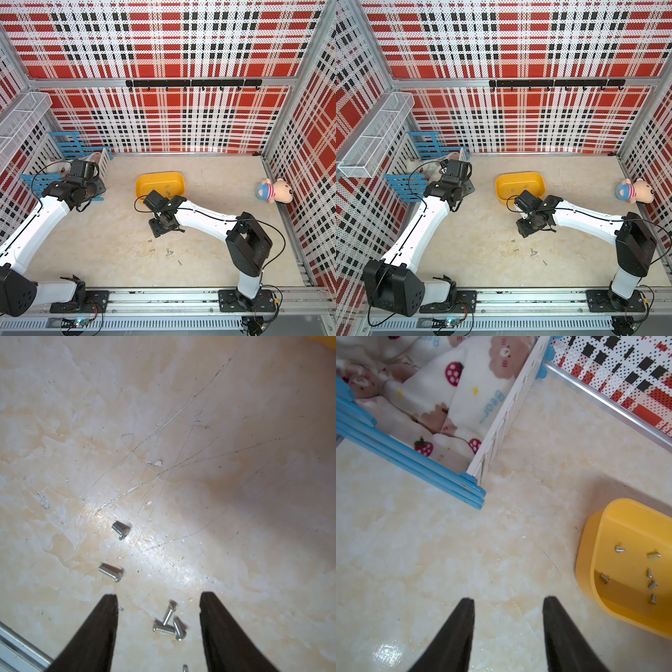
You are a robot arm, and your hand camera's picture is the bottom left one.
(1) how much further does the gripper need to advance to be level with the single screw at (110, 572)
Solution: 7.2 cm.
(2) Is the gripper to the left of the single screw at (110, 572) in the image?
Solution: Nope
